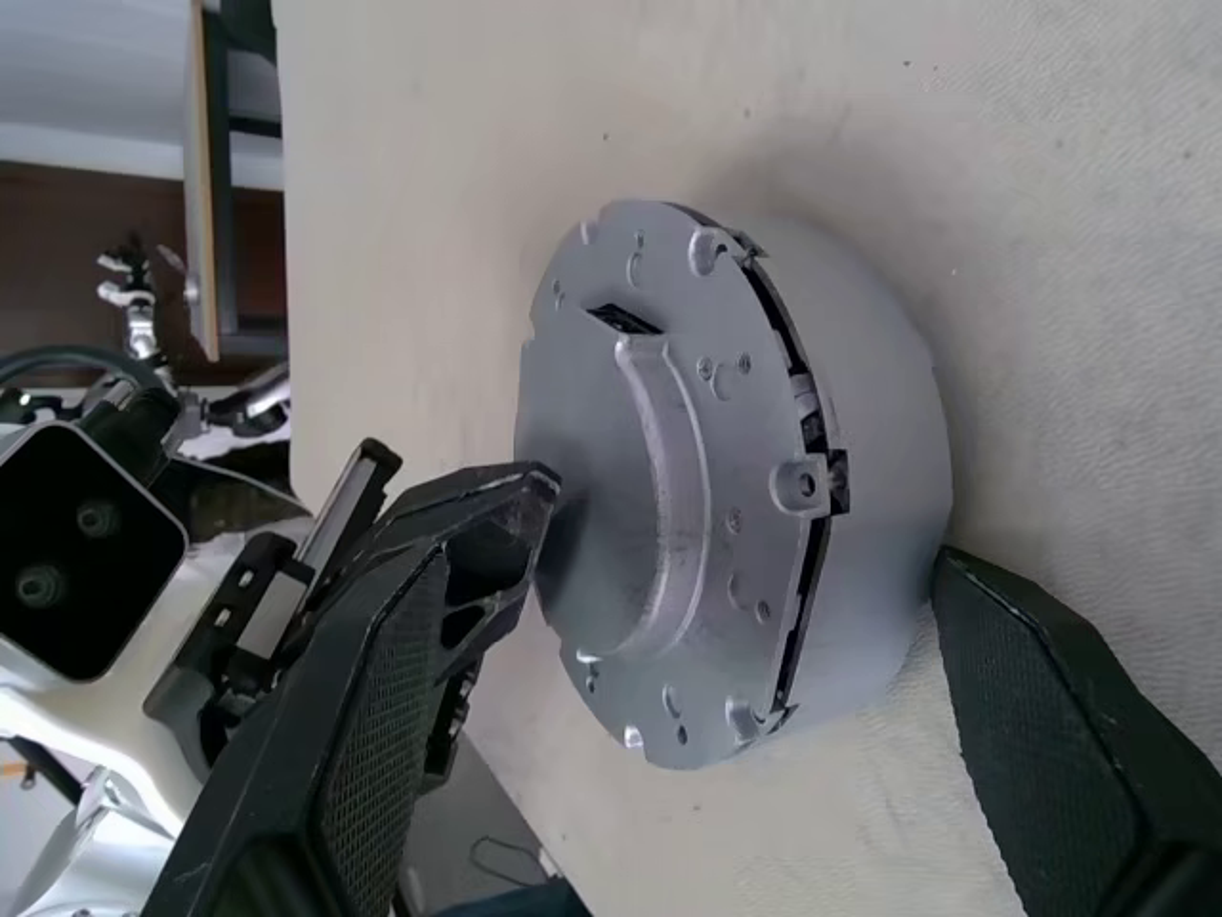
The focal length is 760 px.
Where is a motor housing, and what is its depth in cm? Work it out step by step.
Position in the image: (871, 476)
Edges: (698, 211), (772, 738)
Apparent size = sqrt((772 - 698)^2 + (738 - 211)^2) = 532 px
Physical size ≈ 6.9 cm
Distance from the camera = focal length * physical size / apparent size = 760 * 6.9 / 532 = 9.9 cm
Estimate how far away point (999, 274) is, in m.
0.101
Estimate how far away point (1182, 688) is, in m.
0.086
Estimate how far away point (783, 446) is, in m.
0.088
